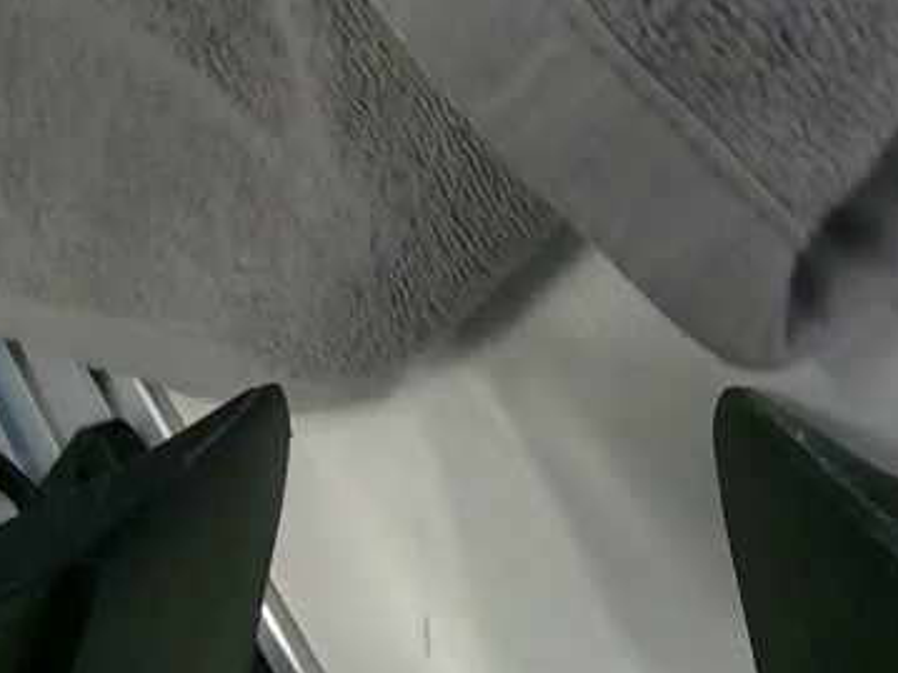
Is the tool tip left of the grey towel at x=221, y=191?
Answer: Nope.
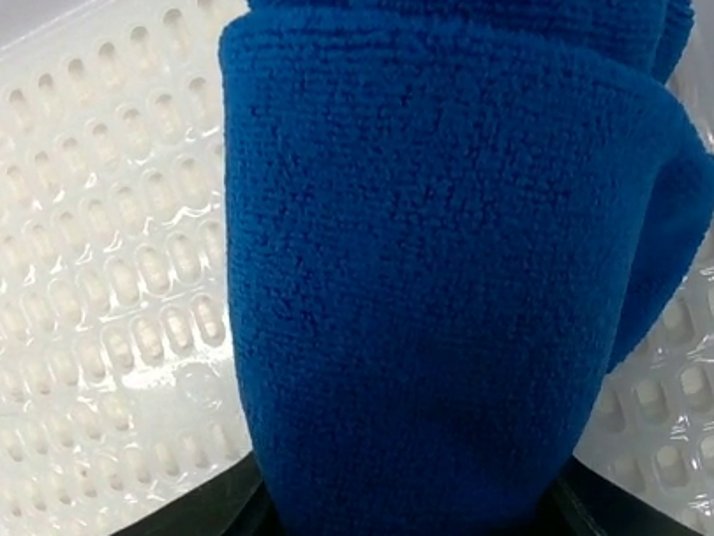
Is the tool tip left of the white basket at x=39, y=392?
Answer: Nope.
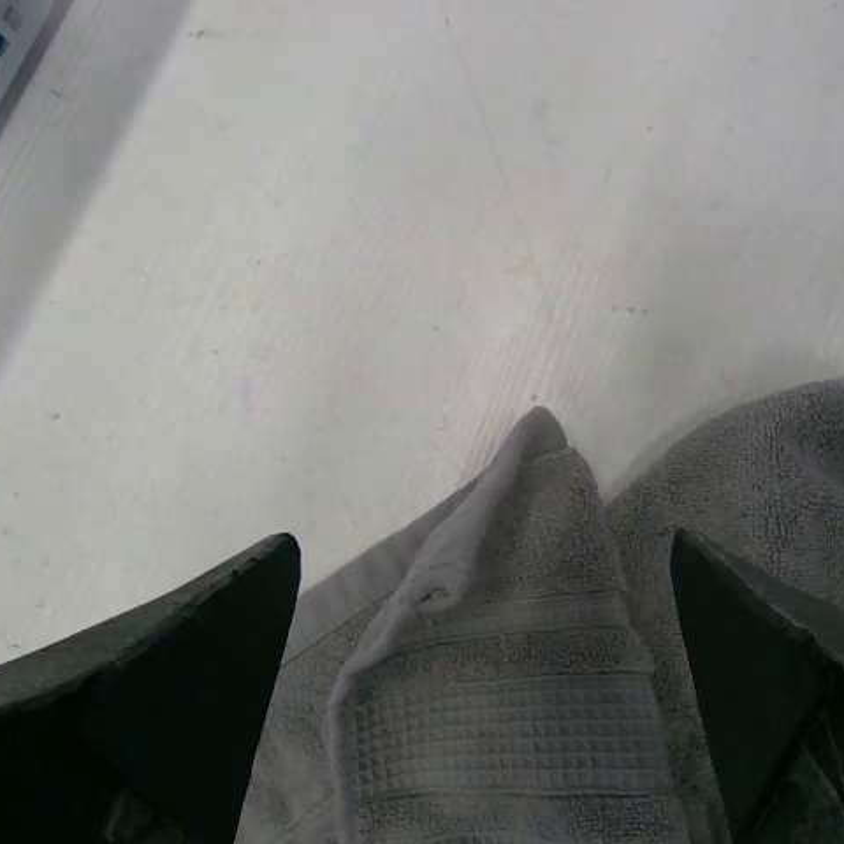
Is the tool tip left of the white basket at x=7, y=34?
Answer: Nope.
